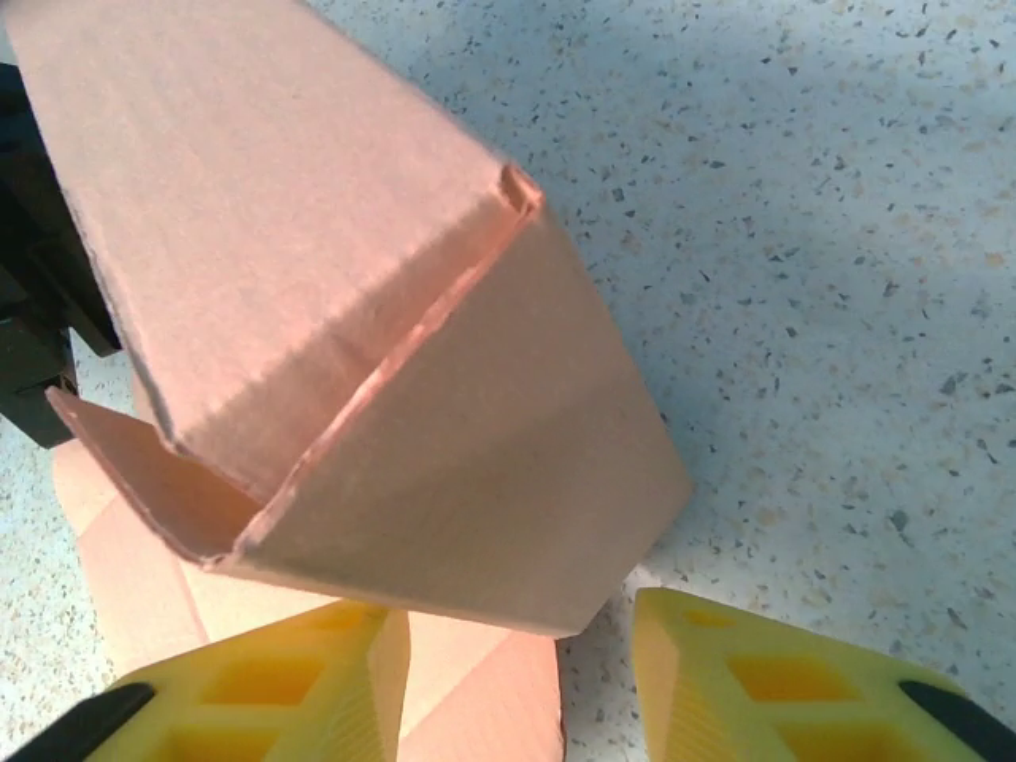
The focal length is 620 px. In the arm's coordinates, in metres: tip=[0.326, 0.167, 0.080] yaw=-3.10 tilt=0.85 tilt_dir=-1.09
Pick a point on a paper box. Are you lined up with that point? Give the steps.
Paper box: at (407, 416)
Going straight down, the gripper lands at: (519, 618)
Offset right in the picture ~ 0.009 m, after correcting for the viewing angle (in raw pixels, the point is left of the landing spot)
Offset up in the picture ~ 0.021 m
Picture right, in the arm's axes = (cos(yaw), sin(yaw)) = (cos(-3.10), sin(-3.10)) = (-0.999, -0.042)
Picture up, in the arm's axes = (-sin(yaw), cos(yaw)) = (0.042, -0.999)
Move = offset right * picture right + offset up * picture up = 0.009 * (-0.999, -0.042) + 0.021 * (0.042, -0.999) = (-0.008, -0.021) m
Target = tip + move = (0.326, 0.167) + (-0.008, -0.021) = (0.318, 0.146) m
Length of the move = sqrt((-0.008)**2 + (-0.021)**2) = 0.022 m
Lined up (within 0.02 m)? 0.022 >= 0.02, so no
